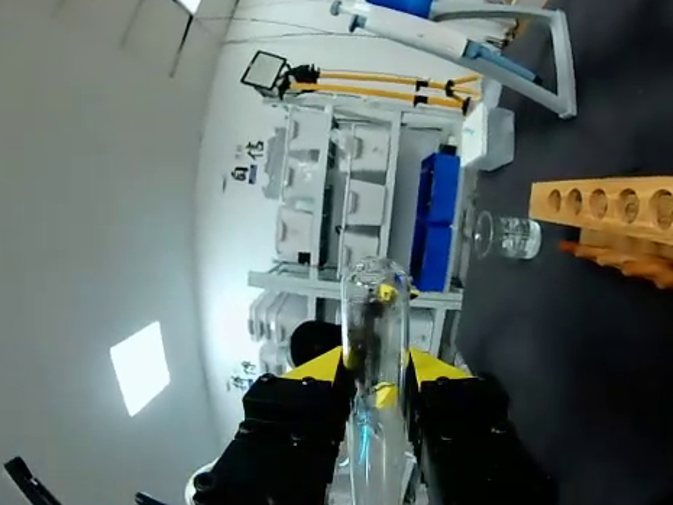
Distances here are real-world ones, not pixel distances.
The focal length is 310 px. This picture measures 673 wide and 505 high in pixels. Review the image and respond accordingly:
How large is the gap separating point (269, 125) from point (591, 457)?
104.11 inches

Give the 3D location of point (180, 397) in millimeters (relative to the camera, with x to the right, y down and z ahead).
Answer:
(-1559, 1393, 2447)

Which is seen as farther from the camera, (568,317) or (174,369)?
(174,369)

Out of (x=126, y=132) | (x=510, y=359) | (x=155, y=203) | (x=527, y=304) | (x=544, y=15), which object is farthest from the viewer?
(x=155, y=203)

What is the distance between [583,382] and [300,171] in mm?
1834

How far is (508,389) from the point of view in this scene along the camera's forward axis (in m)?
0.39

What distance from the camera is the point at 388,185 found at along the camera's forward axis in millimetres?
1730

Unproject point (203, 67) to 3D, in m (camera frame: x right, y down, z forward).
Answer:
(-1.236, -1.588, 2.148)

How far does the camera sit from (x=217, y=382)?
2.87 m

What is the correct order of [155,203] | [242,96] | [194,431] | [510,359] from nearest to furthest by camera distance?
[510,359], [155,203], [242,96], [194,431]

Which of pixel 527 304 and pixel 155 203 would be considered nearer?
pixel 527 304

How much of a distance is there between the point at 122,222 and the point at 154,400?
1490mm

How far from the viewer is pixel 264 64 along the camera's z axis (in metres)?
1.52

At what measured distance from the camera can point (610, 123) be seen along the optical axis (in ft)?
0.64

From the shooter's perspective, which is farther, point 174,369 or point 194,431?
point 194,431

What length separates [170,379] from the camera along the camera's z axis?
2.32 m

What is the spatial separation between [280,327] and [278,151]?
4.480 feet

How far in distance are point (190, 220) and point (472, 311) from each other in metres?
2.54

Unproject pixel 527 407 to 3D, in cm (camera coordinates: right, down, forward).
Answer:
(25.3, 21.9, 31.9)

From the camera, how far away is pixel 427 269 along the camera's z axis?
1.76 meters

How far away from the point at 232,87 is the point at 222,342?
2.36 metres

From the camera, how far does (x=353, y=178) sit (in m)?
1.81

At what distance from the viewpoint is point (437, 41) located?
0.23 meters
